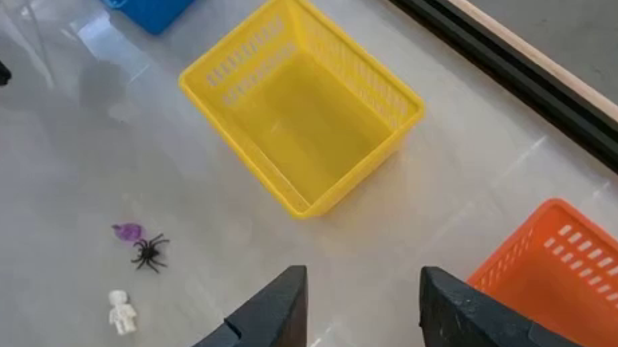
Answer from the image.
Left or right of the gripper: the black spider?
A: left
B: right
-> A
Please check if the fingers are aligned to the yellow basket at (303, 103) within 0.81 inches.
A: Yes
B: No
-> B
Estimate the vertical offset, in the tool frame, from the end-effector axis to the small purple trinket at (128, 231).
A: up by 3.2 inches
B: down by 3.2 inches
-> B
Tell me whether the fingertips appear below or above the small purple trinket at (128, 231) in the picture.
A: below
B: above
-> A
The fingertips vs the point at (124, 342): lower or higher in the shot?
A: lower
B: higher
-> B
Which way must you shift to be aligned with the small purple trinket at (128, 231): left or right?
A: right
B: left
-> B
